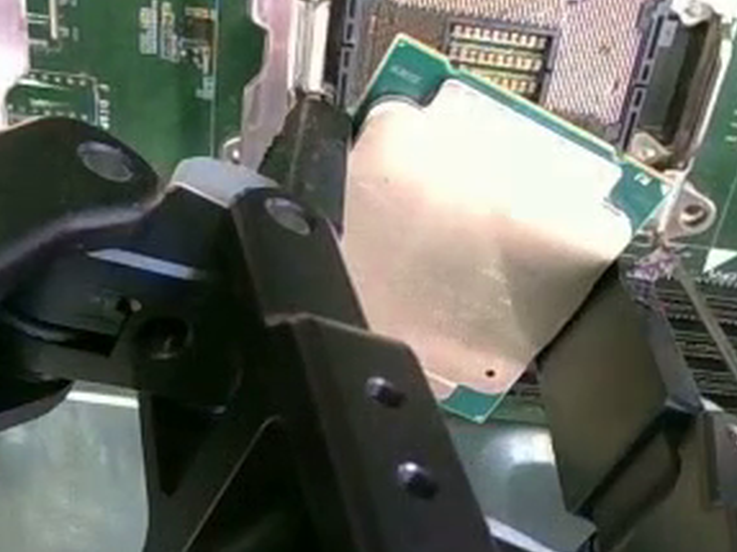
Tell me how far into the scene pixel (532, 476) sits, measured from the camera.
24.0 cm.
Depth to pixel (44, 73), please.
20.3 cm.
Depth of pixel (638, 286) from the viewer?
14.8 cm.
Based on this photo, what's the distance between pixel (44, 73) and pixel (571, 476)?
13.1 cm.
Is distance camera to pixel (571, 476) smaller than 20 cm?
Yes.
